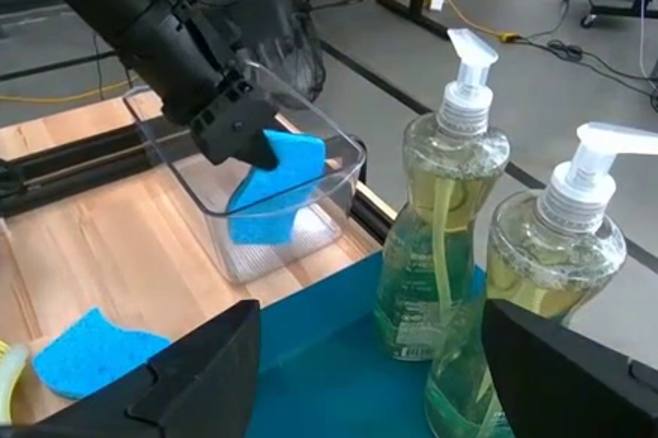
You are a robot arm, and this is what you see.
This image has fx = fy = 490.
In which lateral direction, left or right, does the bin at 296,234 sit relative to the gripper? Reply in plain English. The bin at 296,234 lies to the gripper's left.
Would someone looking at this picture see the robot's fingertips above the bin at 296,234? No.
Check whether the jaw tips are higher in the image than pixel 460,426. Yes.
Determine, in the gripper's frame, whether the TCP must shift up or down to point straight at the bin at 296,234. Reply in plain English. To aim directly at the bin at 296,234, the end effector must shift, in its own frame, down.
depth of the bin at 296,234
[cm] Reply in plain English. The distance from the camera to the bin at 296,234 is 45 cm.
